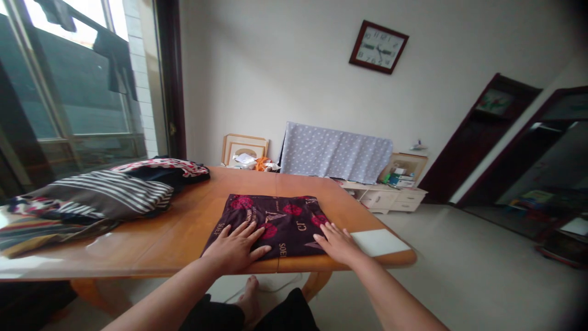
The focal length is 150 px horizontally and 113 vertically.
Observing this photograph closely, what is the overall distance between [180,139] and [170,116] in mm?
270

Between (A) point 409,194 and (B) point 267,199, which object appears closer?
(B) point 267,199

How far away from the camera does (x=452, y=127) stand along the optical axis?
2039mm

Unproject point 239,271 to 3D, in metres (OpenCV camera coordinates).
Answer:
(-0.117, 0.285, 0.310)

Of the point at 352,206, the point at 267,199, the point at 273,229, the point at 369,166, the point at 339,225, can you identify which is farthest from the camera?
the point at 369,166

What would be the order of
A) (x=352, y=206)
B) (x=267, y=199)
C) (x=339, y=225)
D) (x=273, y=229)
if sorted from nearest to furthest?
1. (x=273, y=229)
2. (x=339, y=225)
3. (x=267, y=199)
4. (x=352, y=206)

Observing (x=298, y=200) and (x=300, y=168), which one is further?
(x=300, y=168)

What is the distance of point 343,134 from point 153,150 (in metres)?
1.956

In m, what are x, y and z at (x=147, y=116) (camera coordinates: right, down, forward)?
(-1.288, -0.618, 1.280)

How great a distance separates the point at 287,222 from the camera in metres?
0.493

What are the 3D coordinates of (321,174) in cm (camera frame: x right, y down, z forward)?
(31.0, 7.2, 175.6)

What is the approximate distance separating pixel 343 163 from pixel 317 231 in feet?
4.699

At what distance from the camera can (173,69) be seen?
1.099 meters

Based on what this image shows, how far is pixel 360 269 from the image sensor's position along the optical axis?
0.317m

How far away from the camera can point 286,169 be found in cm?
166.8

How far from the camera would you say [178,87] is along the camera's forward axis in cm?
119.1

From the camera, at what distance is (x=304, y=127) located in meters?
1.499

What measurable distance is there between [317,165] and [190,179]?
1.270 m

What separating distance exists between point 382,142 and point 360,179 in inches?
25.37

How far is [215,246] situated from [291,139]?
4.301 feet

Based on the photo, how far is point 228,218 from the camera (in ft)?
1.554

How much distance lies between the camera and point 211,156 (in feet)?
5.783

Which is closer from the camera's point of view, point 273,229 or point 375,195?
point 273,229
